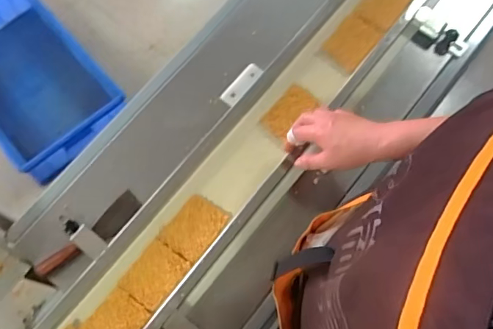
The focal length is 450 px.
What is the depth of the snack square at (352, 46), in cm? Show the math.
Opposite edges: (372, 22), (335, 66)
True span ≈ 9.5 cm
Span in the image = √((372 - 335)² + (66 - 22)²) = 57 px
Depth = focal length · true span / span in the image = 450 · 9.5 / 57 = 75.0 cm
